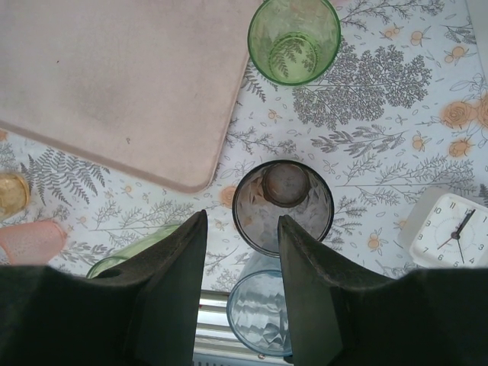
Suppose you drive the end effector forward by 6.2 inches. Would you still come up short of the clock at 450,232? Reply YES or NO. NO
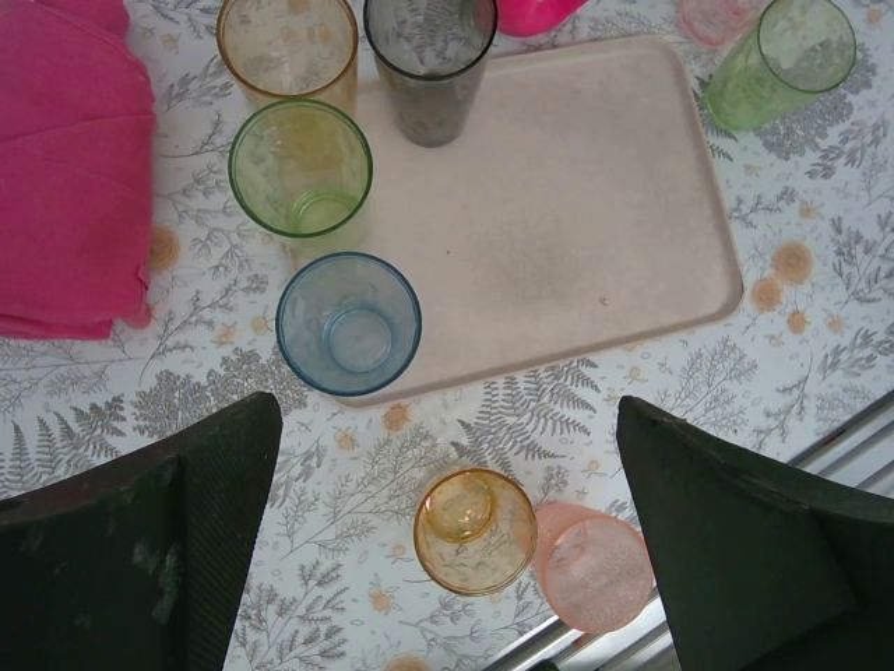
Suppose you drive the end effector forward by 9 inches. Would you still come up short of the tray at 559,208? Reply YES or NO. YES
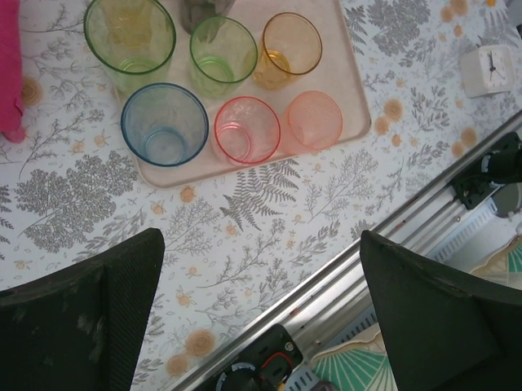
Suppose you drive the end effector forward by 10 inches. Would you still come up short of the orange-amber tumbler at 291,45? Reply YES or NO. YES
